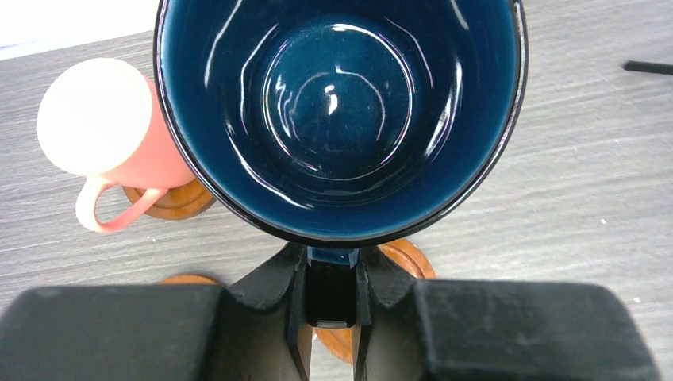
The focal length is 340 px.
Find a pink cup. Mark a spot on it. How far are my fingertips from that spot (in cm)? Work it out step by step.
Where the fingertips would meet: pixel (330, 234), depth: about 14.9 cm
Pink cup: pixel (104, 136), depth: about 22.5 cm
Ahead = object depth - fingertip depth = 22.5 - 14.9 = 7.6 cm
Right of the fingertips: about -15.1 cm
Down from the fingertips: about -5.5 cm
Straight-line distance = sqrt(ahead^2 + right^2 + down^2) = sqrt(7.6^2 + (-15.1)^2 + (-5.5)^2) = 17.8 cm
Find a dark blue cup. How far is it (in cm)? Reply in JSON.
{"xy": [342, 102], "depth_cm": 14.2}
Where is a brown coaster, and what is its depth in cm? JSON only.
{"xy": [400, 250], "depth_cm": 28.7}
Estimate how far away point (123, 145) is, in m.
0.223
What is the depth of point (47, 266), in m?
0.332
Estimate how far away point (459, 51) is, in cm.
10.4
